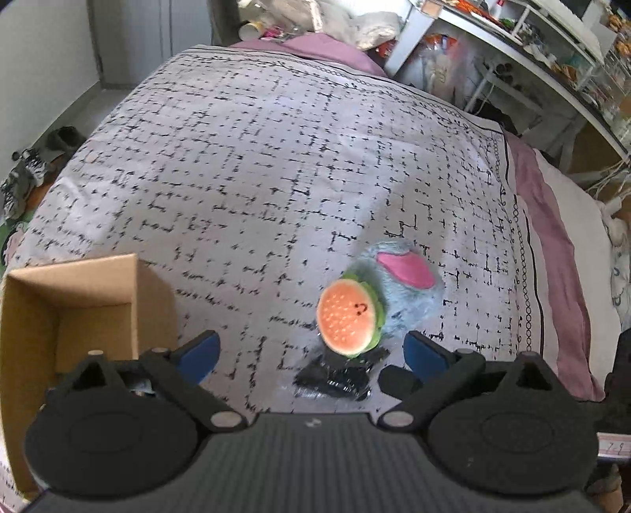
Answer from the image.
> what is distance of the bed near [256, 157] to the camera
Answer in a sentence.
In this image, the depth of the bed near [256, 157] is roughly 365 mm.
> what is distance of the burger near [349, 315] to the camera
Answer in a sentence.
In this image, the depth of the burger near [349, 315] is roughly 210 mm.
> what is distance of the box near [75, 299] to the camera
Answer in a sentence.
In this image, the depth of the box near [75, 299] is roughly 211 mm.
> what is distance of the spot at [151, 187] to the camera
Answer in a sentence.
In this image, the depth of the spot at [151, 187] is roughly 318 mm.
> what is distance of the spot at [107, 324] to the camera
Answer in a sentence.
In this image, the depth of the spot at [107, 324] is roughly 232 mm.
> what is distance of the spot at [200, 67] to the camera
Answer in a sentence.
In this image, the depth of the spot at [200, 67] is roughly 452 mm.
